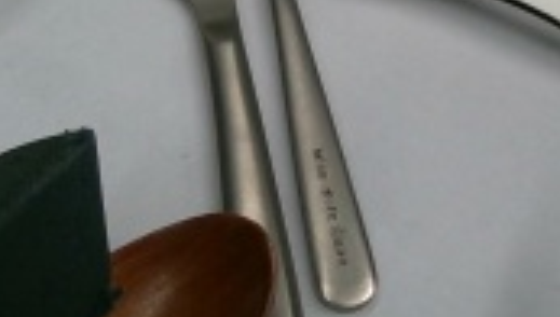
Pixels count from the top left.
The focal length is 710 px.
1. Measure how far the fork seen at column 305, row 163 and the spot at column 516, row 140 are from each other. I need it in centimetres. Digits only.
5.4
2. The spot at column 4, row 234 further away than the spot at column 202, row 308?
nope
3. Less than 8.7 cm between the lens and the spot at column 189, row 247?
nope
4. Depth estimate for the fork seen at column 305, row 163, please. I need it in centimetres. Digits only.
16.4
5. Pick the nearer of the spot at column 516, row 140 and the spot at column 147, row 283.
spot at column 147, row 283
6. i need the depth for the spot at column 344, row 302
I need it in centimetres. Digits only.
14.5
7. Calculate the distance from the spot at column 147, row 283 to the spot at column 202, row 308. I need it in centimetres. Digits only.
1.1
